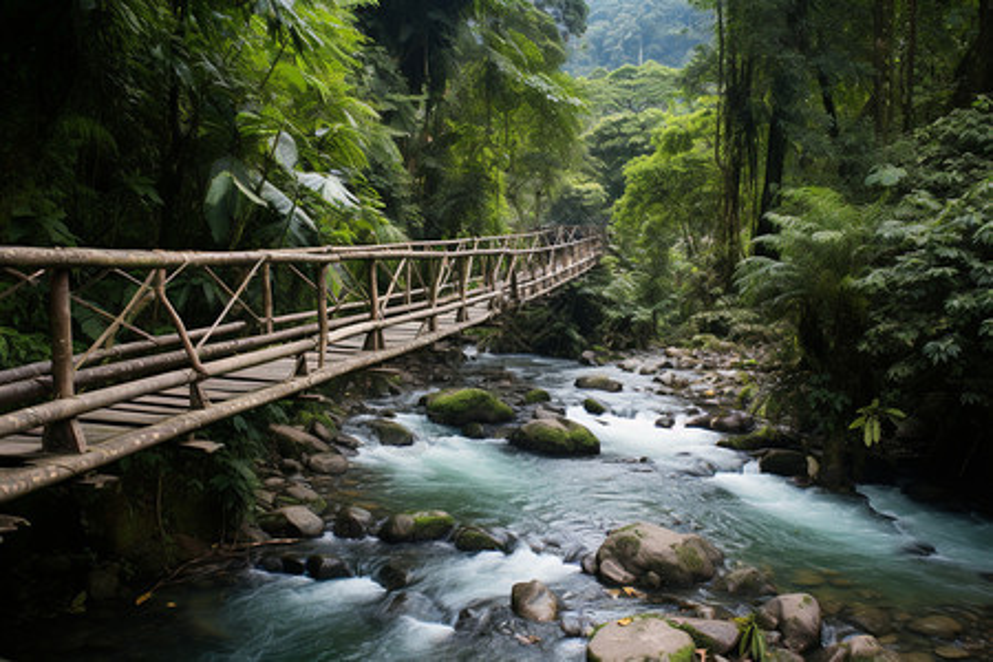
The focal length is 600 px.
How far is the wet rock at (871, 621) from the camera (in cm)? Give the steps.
Edge pixels: (846, 610), (891, 629)
Actual span ≈ 40.5 cm
Span in the image = √((891 - 846)² + (629 - 610)²) = 49 px
Distance = focal length · actual span / span in the image = 600 · 40.5 / 49 = 495.9 cm
